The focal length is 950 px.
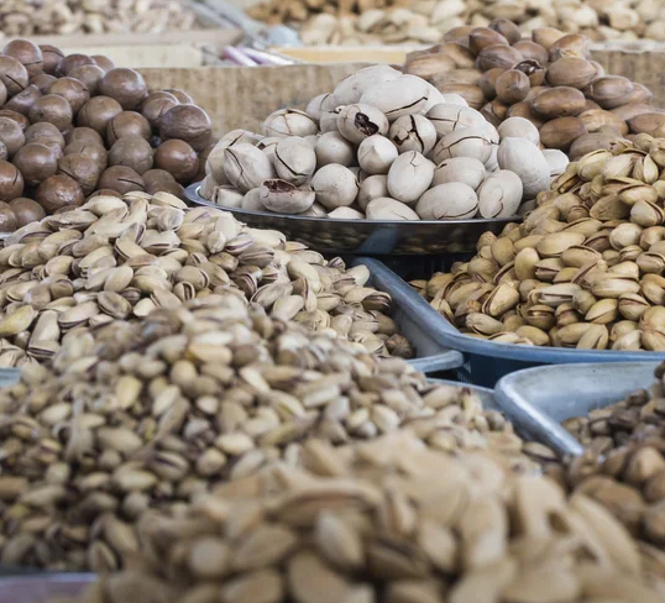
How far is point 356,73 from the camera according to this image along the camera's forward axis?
2.14m

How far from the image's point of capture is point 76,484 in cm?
87

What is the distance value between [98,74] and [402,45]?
90.2 inches

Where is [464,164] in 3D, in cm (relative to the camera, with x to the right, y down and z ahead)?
(26, -27, 189)

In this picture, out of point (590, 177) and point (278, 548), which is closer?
point (278, 548)

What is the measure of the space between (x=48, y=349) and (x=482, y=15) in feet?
12.5

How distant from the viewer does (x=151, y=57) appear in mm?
4175

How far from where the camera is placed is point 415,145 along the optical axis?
1.94m

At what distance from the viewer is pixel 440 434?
36.7 inches

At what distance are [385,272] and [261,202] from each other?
288 mm

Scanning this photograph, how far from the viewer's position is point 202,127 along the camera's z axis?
241 cm

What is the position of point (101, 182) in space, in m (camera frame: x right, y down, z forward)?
(-0.54, -0.28, 2.25)

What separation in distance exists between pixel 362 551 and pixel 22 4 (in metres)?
4.46

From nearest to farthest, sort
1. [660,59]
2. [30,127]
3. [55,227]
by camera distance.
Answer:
1. [55,227]
2. [30,127]
3. [660,59]

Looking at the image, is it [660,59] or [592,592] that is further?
[660,59]

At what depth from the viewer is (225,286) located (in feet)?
4.66

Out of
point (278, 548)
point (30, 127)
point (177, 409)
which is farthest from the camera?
point (30, 127)

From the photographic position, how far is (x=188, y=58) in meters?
4.15

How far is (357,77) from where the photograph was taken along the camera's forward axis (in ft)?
6.90

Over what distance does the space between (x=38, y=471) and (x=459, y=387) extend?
54cm

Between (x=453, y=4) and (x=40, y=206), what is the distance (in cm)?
317

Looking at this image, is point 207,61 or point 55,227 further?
point 207,61

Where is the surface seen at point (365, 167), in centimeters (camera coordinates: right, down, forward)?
(7, -27, 194)
